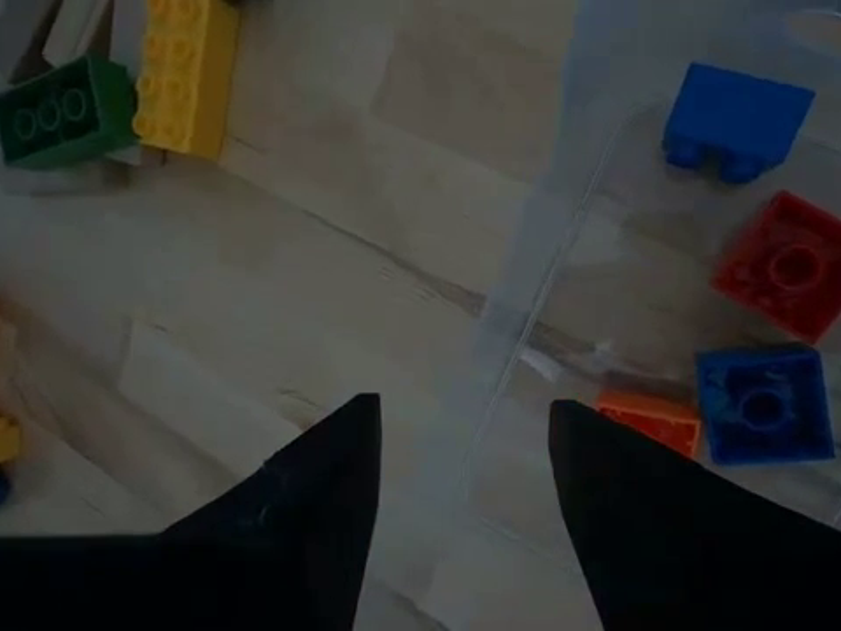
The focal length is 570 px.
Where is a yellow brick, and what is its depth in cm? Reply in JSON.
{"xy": [193, 114], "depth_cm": 23.5}
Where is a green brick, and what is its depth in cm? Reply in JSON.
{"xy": [65, 113], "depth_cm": 23.7}
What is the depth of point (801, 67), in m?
0.174
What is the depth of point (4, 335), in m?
0.329
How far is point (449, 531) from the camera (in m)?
0.241
